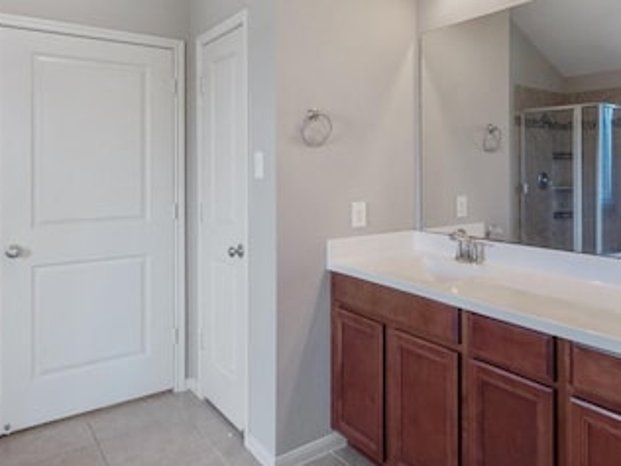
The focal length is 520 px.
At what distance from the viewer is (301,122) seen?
7.70 feet

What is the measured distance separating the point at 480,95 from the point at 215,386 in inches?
84.7

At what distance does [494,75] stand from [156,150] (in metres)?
2.00

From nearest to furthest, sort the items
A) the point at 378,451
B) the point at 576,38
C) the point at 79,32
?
the point at 576,38
the point at 378,451
the point at 79,32

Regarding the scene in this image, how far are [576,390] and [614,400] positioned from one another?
4.4 inches

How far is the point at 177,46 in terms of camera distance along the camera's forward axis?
10.6 ft

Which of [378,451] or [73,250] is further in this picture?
[73,250]

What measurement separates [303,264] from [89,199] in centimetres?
138

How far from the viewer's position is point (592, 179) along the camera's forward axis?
189cm

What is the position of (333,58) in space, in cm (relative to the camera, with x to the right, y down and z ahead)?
(11, -82, 239)

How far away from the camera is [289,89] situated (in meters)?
2.31

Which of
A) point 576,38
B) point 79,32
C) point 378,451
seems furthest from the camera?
point 79,32

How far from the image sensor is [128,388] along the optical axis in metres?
3.36

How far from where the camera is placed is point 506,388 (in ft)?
5.40

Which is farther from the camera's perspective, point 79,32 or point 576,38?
point 79,32

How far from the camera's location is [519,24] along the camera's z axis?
6.81 feet

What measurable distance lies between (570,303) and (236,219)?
1.69 m

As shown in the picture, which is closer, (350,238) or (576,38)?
(576,38)

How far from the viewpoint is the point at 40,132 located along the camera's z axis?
2.98 metres

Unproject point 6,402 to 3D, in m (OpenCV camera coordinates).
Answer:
(-1.45, 0.80, 3.07)

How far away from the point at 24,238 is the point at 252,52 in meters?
1.52

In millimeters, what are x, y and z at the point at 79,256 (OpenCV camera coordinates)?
(-1194, 96, 3154)

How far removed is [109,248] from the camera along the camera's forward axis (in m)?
3.21
